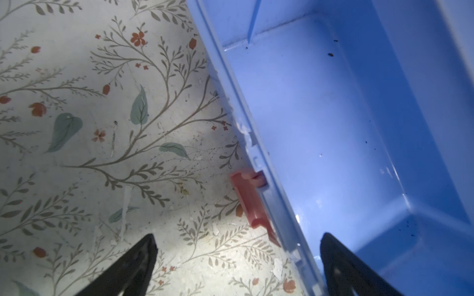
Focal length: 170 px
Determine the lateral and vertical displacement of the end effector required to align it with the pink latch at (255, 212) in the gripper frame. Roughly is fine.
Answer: right by 2 cm and down by 3 cm
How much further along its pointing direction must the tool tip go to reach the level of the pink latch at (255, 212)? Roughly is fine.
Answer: 5 cm
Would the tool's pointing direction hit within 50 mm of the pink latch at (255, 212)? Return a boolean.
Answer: true
